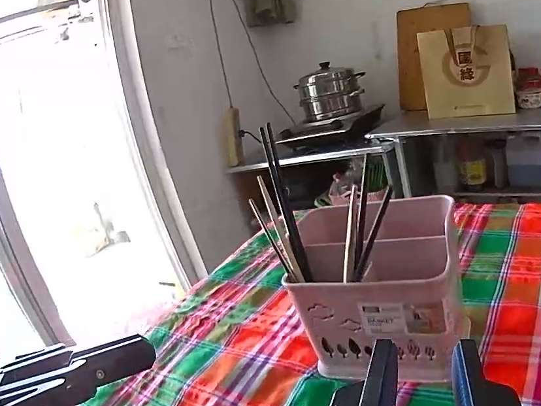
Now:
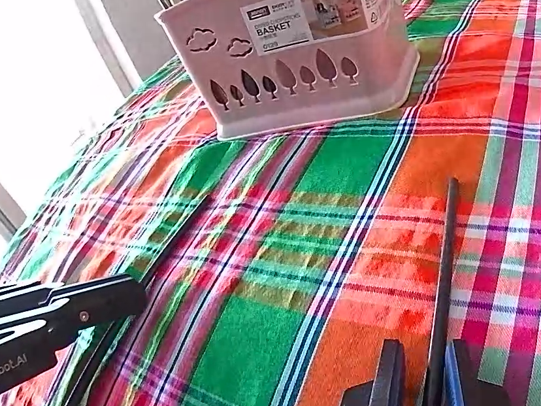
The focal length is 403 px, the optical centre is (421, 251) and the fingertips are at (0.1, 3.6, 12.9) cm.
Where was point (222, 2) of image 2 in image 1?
[343, 295]
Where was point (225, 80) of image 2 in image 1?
[335, 340]
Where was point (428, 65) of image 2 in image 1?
[477, 334]
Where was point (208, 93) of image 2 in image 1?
[317, 342]
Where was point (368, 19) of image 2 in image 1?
[447, 326]
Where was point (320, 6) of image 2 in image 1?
[416, 315]
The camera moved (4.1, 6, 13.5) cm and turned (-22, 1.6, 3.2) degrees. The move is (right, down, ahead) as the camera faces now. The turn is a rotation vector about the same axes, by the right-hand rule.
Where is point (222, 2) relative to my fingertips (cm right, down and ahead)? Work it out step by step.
In image 1: (343, 295)
Lens distortion: too large to triangulate
Depth: about 17.9 cm
Right of the camera: about -11.5 cm
Down from the camera: about -14.4 cm
Offset = (right, down, depth) - fingertips = (-11.5, -14.4, 17.9) - (0.1, 3.6, 12.9) = (-11.6, -18.0, 5.0) cm
If I closed now, would that point be between the fingertips? no
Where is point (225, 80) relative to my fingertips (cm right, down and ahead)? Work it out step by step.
In image 1: (335, 340)
Lens distortion: too large to triangulate
Depth: about 22.6 cm
Right of the camera: about -12.9 cm
Down from the camera: about -11.3 cm
Offset = (right, down, depth) - fingertips = (-12.9, -11.3, 22.6) - (0.1, 3.6, 12.9) = (-13.0, -14.9, 9.7) cm
If I closed now, would that point be between the fingertips? no
